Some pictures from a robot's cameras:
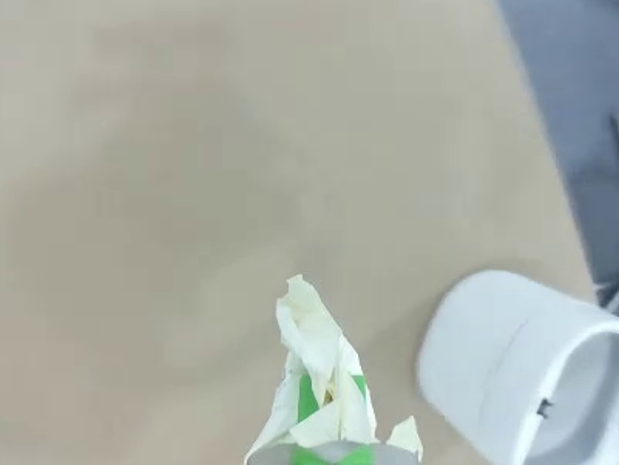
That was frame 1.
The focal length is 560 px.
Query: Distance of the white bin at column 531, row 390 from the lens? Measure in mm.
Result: The white bin at column 531, row 390 sits about 317 millimeters away.
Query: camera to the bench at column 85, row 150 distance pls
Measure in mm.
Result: It's about 332 millimeters away.
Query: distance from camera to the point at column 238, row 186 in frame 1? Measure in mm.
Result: About 368 millimeters.
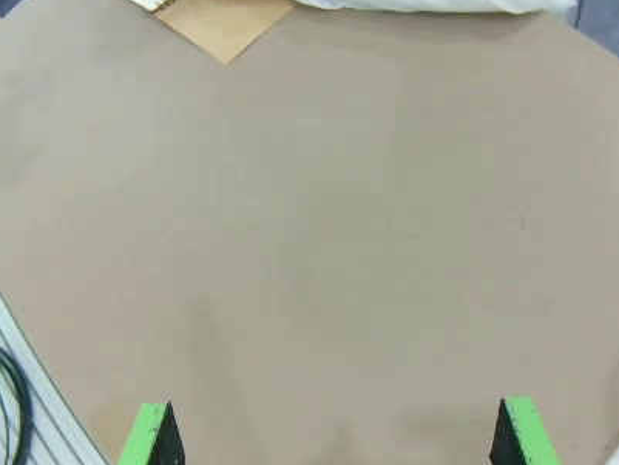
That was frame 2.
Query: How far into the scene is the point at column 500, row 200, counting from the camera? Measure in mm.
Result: It's roughly 448 millimeters from the lens.
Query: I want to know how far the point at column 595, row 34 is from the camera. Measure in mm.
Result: Approximately 1514 millimeters.
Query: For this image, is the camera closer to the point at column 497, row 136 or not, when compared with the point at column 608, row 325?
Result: no
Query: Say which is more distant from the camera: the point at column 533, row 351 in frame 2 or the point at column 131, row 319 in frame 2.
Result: The point at column 131, row 319 in frame 2, I'd say.
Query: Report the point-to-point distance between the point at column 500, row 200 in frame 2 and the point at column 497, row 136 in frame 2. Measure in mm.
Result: Roughly 62 millimeters.
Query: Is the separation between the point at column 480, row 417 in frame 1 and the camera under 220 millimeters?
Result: no
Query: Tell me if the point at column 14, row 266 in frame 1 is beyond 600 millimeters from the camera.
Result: no
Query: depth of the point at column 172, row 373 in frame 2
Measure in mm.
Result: 454 millimeters, roughly.
